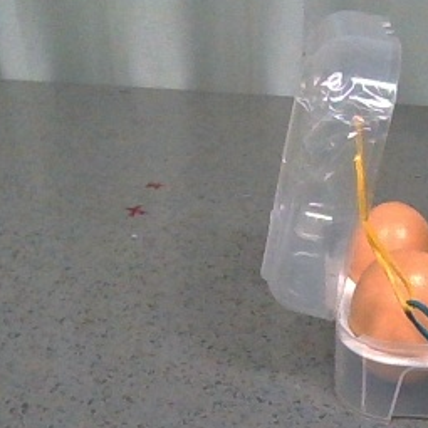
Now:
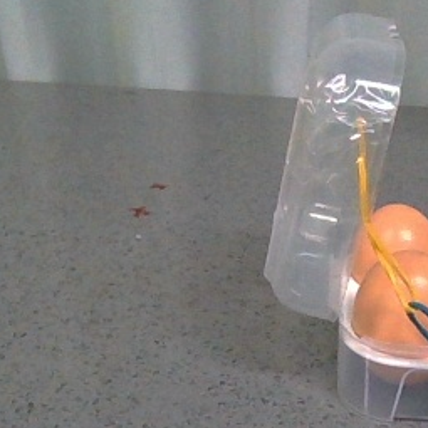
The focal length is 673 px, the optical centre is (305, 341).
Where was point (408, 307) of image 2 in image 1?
[406, 306]
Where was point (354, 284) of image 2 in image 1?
[351, 283]
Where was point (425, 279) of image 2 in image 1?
[422, 277]
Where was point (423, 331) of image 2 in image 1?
[421, 329]
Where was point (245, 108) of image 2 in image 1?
[241, 107]
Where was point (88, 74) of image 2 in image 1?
[83, 73]
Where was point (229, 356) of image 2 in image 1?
[224, 356]
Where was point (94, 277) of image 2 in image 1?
[89, 277]
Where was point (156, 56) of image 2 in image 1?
[152, 55]
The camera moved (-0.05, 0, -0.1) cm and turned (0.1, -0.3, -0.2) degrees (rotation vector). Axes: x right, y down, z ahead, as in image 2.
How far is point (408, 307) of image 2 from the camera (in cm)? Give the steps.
In image 1: (406, 306)
Lens distortion: small
Corrected for the turn = (406, 306) rotated by (-0.1, 0.3, 0.2) degrees = (410, 308)
Disparity in x = 410 − 408 = 2 px, too small to triangulate
Depth ≈ 24.7 cm
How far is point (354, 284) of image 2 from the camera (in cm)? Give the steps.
In image 1: (351, 283)
Lens distortion: small
Corrected for the turn = (351, 283) rotated by (-0.1, 0.3, 0.2) degrees = (355, 284)
Disparity in x = 355 − 354 = 1 px, too small to triangulate
Depth ≈ 27.9 cm
